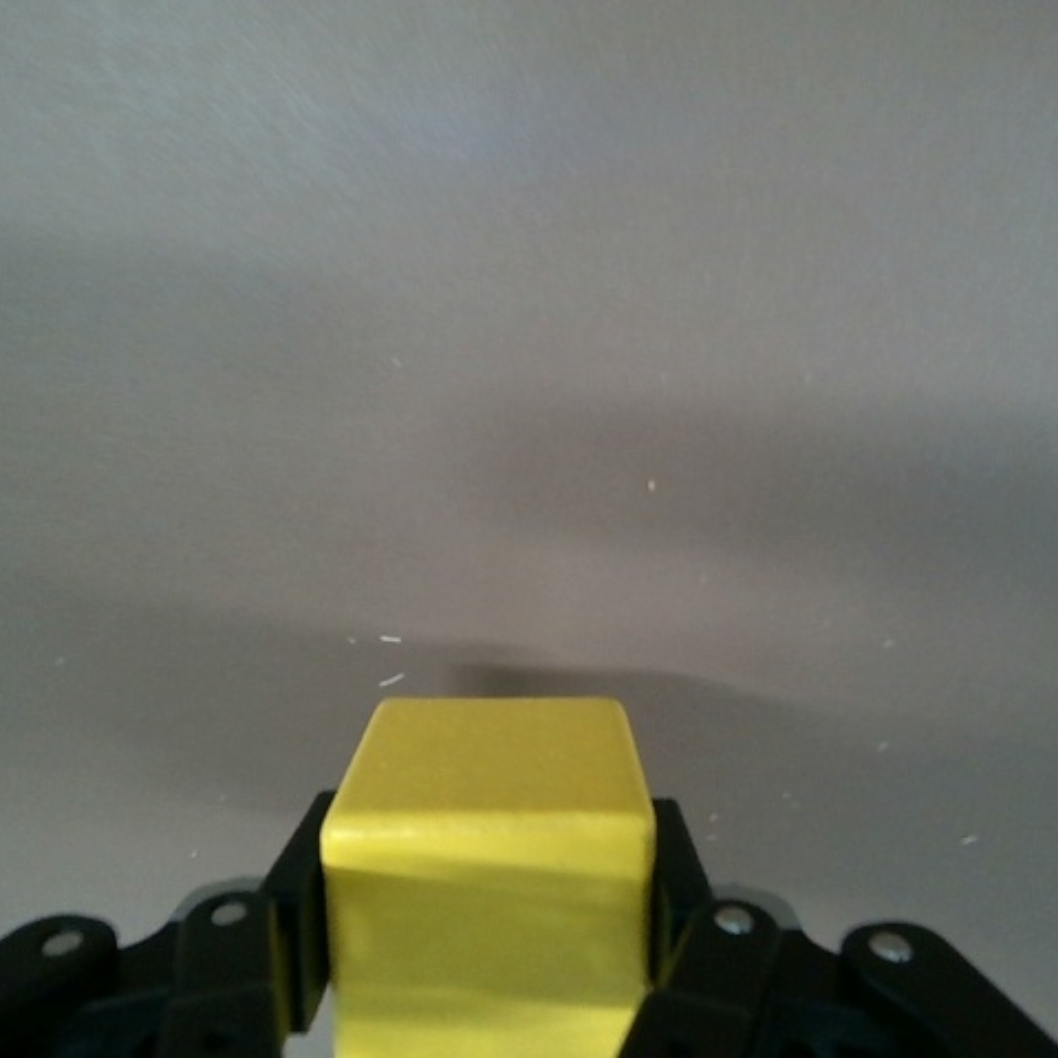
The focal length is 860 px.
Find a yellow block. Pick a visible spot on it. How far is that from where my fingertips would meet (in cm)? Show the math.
Where the fingertips would meet: at (504, 843), depth: about 16.4 cm
Yellow block: at (490, 818), depth: about 13.2 cm
Ahead = object depth - fingertip depth = 13.2 - 16.4 = -3.2 cm
Right of the fingertips: about 0.0 cm
Down from the fingertips: about -1.5 cm
Straight-line distance = sqrt(ahead^2 + right^2 + down^2) = sqrt((-3.2)^2 + 0.0^2 + (-1.5)^2) = 3.5 cm
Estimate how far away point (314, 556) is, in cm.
19.9
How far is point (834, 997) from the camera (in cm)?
10.5
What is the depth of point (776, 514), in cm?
19.1
